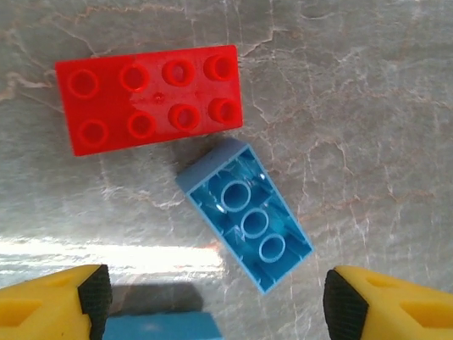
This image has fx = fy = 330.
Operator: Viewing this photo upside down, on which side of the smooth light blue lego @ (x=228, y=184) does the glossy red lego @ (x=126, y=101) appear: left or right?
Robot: Right.
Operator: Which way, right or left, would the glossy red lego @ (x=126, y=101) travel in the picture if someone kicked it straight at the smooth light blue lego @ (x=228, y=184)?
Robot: Right.
